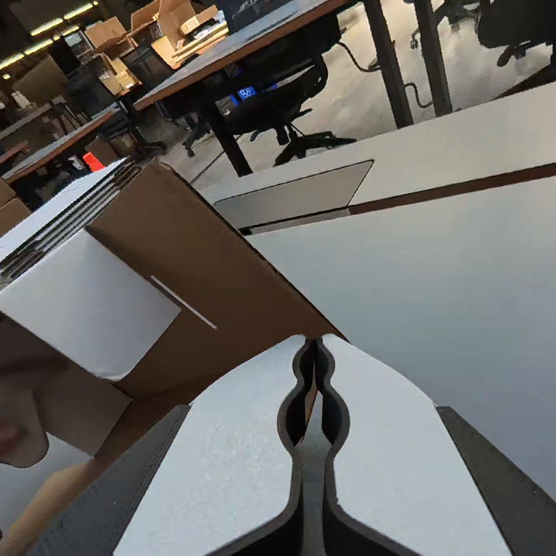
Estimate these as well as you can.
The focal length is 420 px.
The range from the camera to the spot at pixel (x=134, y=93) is 212.4 in.
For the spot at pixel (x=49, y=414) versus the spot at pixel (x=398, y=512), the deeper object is the spot at pixel (x=49, y=414).
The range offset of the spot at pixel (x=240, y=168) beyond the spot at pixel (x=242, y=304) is 98.6 in.
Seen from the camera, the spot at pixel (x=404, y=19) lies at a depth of 187.4 in.
